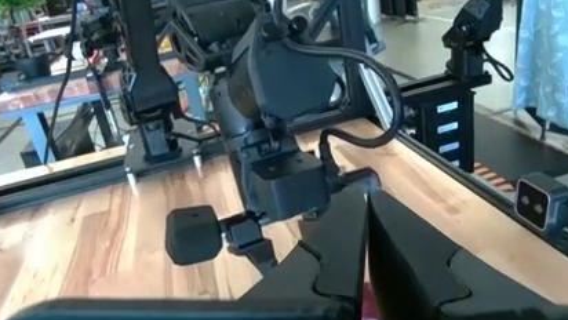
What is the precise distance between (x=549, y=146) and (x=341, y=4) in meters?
1.984

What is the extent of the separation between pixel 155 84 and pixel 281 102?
17.52 inches

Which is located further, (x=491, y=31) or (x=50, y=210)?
(x=491, y=31)

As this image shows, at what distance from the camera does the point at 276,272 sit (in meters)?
0.068

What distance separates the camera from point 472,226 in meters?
0.469

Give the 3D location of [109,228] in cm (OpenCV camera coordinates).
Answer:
(-23.2, 9.1, 62.5)

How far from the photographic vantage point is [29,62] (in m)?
1.792

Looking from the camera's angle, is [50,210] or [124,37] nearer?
[124,37]

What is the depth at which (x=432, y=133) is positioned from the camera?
2.772 ft

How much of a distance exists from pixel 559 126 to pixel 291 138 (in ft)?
7.632

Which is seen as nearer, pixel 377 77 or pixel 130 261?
pixel 130 261

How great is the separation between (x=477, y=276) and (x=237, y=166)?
1.052ft

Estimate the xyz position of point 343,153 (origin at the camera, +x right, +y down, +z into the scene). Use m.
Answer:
(0.096, -0.010, 0.700)

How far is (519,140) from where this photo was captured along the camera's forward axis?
92.49 inches

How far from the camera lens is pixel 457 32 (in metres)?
0.823

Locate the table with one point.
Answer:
(485, 257)

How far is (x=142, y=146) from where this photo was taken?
0.809 meters

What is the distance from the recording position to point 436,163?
612 millimetres
